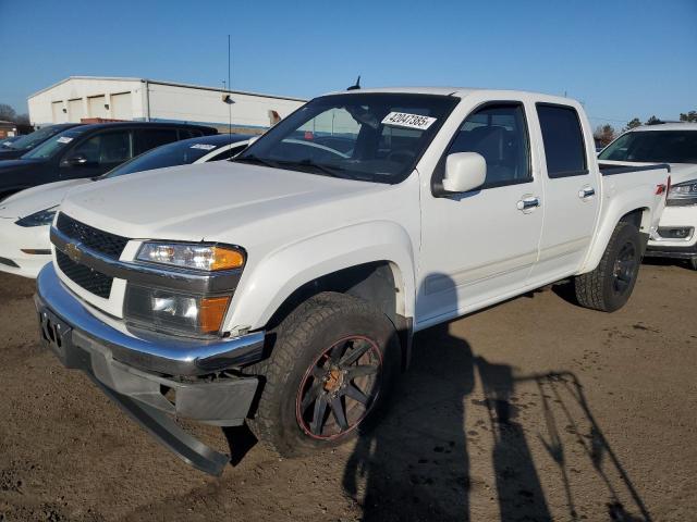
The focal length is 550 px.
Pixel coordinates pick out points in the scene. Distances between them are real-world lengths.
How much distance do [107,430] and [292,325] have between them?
1313 millimetres

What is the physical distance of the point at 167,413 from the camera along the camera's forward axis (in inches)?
97.2

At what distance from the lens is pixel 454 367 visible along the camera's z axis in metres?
3.87

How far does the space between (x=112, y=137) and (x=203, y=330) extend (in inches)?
225

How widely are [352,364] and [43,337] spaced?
160cm

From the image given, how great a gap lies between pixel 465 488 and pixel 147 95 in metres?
28.0

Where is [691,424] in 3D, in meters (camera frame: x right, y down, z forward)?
(2.00, 0.96, 3.20)

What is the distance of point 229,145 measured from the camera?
589 cm

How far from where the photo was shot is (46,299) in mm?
2770

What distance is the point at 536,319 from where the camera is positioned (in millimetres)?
4941

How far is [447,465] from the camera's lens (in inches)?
107

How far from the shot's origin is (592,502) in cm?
249

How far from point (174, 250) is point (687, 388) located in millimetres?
3434

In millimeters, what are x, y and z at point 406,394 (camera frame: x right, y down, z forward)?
(370, 848, 3471)

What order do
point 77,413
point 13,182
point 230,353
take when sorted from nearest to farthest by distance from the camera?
1. point 230,353
2. point 77,413
3. point 13,182

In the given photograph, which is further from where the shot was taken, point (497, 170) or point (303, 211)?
point (497, 170)

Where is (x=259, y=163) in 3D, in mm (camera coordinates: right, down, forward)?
(-578, -635, 3555)

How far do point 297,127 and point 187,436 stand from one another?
7.47 ft

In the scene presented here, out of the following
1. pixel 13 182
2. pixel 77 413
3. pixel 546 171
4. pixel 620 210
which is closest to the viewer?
pixel 77 413

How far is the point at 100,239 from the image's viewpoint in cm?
247

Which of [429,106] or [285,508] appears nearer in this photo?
[285,508]

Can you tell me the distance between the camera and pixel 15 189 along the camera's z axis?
6.12m

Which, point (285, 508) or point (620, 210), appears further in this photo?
point (620, 210)
